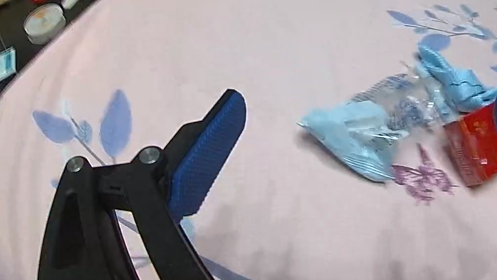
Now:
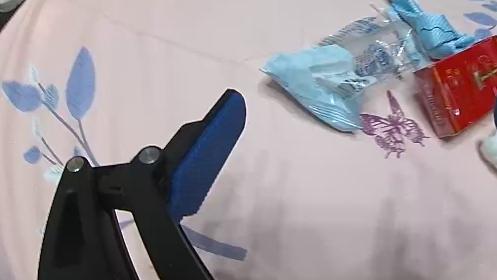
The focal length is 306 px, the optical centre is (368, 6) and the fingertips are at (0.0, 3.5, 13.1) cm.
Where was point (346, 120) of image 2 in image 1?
[379, 170]
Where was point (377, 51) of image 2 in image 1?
[408, 106]
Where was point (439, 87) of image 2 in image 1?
[467, 139]
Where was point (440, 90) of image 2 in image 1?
[468, 142]
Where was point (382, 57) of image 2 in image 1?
[412, 112]
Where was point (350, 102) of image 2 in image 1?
[382, 154]
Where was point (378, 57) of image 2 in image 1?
[409, 112]
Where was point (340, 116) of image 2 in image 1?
[373, 167]
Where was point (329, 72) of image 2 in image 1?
[364, 126]
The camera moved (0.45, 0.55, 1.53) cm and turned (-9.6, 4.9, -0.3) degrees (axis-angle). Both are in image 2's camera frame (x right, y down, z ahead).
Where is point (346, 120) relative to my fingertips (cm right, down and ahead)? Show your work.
Match in image 1: (379, 170)
Lens distortion: too large to triangulate
Depth by eye ≈ 19.3 cm
Right of the camera ≈ -1.4 cm
Down from the camera ≈ 7.5 cm
From the fingertips = (right, down, depth) − fingertips = (-1.4, 7.5, 19.3) − (0.0, 3.5, 13.1) = (-1.4, 4.0, 6.2) cm
Between the fingers? no
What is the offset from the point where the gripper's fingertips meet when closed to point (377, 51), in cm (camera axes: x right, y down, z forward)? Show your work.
Match in image 1: (408, 106)
Lens distortion: small
With the camera's turn undone = (408, 106) rotated by (9.6, -4.9, 0.3) degrees = (380, 51)
Parallax in x = 380 − 377 = 3 px, too small to triangulate
Depth by eye ≈ 23.7 cm
Right of the camera = (x − centre x) × depth ÷ focal length = (377 − 368) × 23.7 ÷ 306 = 0.7 cm
Down from the camera = (y − centre y) × depth ÷ focal length = (51 − 6) × 23.7 ÷ 306 = 3.5 cm
From the fingertips = (right, down, depth) − fingertips = (0.7, 3.5, 23.7) − (0.0, 3.5, 13.1) = (0.7, 0.0, 10.6) cm
Between the fingers? no
